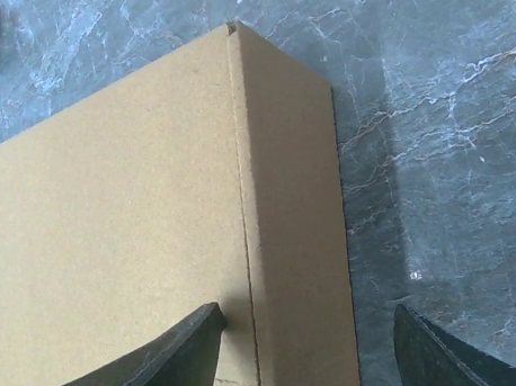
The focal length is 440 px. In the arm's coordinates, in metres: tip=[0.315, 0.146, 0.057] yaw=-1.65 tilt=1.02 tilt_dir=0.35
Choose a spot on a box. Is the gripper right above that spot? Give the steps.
Box: pixel (181, 190)
Going straight down, the gripper lands at: (368, 303)
Offset right in the picture: about -0.043 m
Offset up in the picture: about 0.044 m
Picture right, in the arm's axes = (cos(yaw), sin(yaw)) = (cos(-1.65), sin(-1.65)) = (-0.079, -0.997)
Picture up, in the arm's axes = (-sin(yaw), cos(yaw)) = (0.997, -0.079)
Move = offset right * picture right + offset up * picture up = -0.043 * (-0.079, -0.997) + 0.044 * (0.997, -0.079) = (0.047, 0.039) m
New position = tip + move = (0.315, 0.146) + (0.047, 0.039) = (0.362, 0.185) m
Distance to move = sqrt(0.047^2 + 0.039^2) = 0.061 m
Lined up (within 0.02 m)? 0.061 >= 0.02, so no
